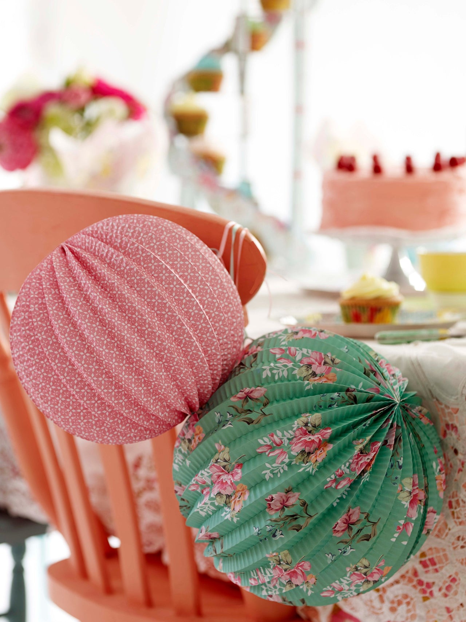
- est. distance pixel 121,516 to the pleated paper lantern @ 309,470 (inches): 12.6
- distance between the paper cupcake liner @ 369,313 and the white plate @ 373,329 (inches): 4.3
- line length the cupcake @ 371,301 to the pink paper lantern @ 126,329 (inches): 18.1
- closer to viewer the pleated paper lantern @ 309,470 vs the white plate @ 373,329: pleated paper lantern
